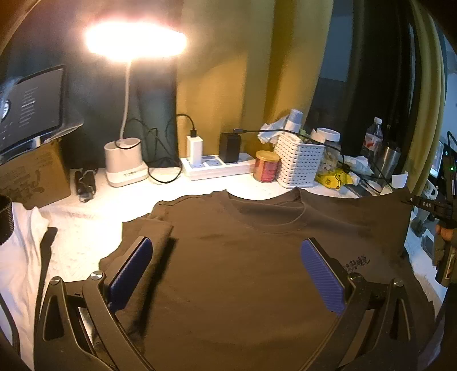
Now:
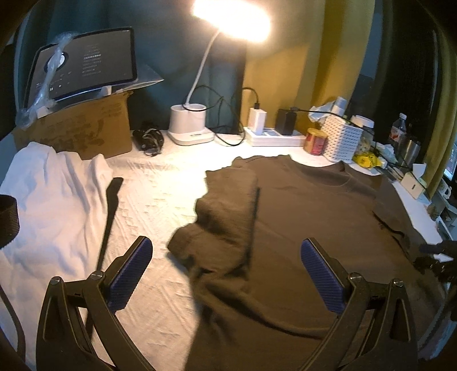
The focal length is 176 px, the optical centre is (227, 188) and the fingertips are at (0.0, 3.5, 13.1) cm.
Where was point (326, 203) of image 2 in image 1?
[265, 251]
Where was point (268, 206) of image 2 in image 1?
[180, 265]
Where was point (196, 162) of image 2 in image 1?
[121, 209]
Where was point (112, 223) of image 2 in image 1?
[46, 274]
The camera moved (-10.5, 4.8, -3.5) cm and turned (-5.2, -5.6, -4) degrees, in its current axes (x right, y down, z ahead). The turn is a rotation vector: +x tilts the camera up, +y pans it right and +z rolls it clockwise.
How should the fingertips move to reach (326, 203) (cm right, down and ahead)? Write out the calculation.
Same point in image 1: (265, 251)
Lens distortion: too large to triangulate
Estimated depth ≈ 27.2 cm
Right of the camera ≈ 17.5 cm
Down from the camera ≈ 2.6 cm
From the fingertips = (right, down, depth) - fingertips = (17.5, 2.6, 27.2) - (0.0, 3.5, 13.1) = (17.5, -0.9, 14.1) cm
Is that point where the fingertips would close? no
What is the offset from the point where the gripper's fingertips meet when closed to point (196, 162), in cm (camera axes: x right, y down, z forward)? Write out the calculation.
Same point in image 1: (121, 209)
Lens distortion: too large to triangulate
Estimated depth ≈ 32.4 cm
Right of the camera = (x - centre x) * depth / focal length = (196 - 227) * 32.4 / 176 = -5.7 cm
Down from the camera = (y - centre y) * depth / focal length = (162 - 188) * 32.4 / 176 = -4.8 cm
From the fingertips = (right, down, depth) - fingertips = (-5.7, -4.8, 32.4) - (0.0, 3.5, 13.1) = (-5.7, -8.3, 19.3) cm
Is that point where the fingertips would close? no
